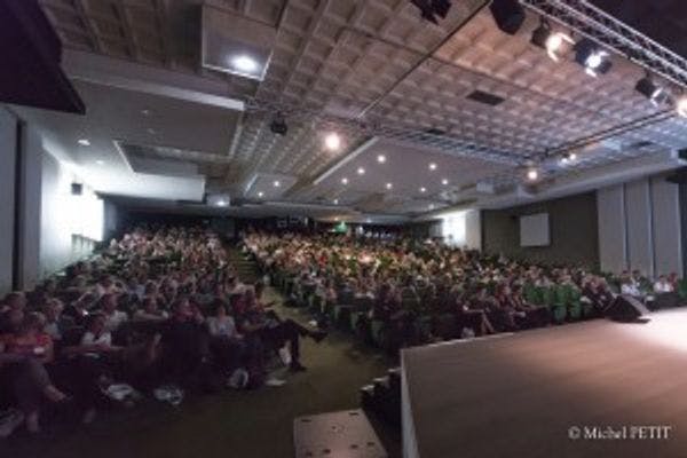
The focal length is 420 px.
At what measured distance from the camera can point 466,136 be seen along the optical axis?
846 cm

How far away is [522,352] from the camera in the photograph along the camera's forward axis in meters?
3.40

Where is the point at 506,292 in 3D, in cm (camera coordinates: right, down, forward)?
(269, 105, 698)

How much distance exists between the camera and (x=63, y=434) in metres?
3.41

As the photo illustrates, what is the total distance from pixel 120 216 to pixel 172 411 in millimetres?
17597

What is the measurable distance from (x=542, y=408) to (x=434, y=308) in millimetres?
4361

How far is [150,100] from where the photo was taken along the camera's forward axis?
215 inches

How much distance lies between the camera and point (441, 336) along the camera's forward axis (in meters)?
5.96

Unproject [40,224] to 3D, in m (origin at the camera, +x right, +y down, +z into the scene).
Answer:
(-5.19, -0.07, 7.27)

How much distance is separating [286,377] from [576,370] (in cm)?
309

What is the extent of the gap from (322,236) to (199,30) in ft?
53.0

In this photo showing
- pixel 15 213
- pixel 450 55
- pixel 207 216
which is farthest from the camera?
pixel 207 216

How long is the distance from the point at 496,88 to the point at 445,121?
59.0 inches

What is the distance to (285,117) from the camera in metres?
7.17

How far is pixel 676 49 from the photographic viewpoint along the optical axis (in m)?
5.09

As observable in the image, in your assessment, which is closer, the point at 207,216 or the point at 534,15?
the point at 534,15

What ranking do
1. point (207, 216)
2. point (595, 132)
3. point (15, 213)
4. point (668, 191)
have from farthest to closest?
point (207, 216)
point (668, 191)
point (595, 132)
point (15, 213)

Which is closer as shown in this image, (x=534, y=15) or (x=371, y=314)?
(x=534, y=15)

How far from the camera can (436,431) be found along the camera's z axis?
1.88 m

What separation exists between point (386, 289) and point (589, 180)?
8.12 metres

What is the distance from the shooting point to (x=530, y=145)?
364 inches

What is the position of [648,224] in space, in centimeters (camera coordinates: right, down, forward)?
(837, -11, 1162)

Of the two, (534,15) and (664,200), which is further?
(664,200)
